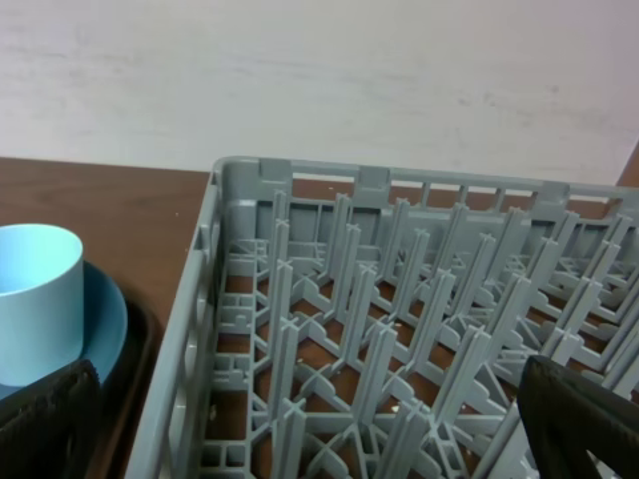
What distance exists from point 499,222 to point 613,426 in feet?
1.277

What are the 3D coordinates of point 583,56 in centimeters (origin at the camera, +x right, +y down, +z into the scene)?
(35.0, -24.3, 58.3)

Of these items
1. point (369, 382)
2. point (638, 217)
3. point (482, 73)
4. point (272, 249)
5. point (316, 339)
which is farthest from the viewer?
point (482, 73)

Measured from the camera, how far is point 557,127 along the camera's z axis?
24.90 inches

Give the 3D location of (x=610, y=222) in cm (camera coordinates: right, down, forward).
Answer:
(30.3, -1.7, 46.1)

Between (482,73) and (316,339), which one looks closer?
(316,339)

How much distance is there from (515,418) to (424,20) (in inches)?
19.20

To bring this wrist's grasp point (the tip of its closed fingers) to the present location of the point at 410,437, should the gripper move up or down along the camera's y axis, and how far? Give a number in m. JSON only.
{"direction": "down", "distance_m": 0.056}

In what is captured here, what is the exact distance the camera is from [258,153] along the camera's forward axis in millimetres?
598

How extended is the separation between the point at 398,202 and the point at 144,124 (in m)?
0.361

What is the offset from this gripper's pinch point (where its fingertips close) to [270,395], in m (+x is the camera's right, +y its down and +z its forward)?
(-0.024, 0.057, 0.157)

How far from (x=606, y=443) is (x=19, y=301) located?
25.4 centimetres

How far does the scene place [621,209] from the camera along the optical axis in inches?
18.07

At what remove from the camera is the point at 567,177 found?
0.680 m

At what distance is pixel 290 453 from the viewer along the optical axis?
18.7 centimetres

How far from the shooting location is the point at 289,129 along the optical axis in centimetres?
58.7

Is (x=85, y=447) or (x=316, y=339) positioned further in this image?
(x=316, y=339)

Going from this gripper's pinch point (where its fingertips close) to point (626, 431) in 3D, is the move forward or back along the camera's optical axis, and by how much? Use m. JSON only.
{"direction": "back", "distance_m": 0.027}

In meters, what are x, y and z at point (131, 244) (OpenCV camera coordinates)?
(-0.189, 0.005, 0.423)

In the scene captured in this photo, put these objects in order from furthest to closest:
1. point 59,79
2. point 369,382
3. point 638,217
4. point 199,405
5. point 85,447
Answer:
1. point 59,79
2. point 638,217
3. point 369,382
4. point 199,405
5. point 85,447

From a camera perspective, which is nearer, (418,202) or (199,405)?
(199,405)

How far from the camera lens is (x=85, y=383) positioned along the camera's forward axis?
0.087 metres

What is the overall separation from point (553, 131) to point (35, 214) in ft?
2.236

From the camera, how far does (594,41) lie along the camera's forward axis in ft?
1.884

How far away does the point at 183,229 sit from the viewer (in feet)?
1.512

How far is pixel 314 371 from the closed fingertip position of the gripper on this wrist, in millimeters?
206

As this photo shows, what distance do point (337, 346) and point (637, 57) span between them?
0.588 m
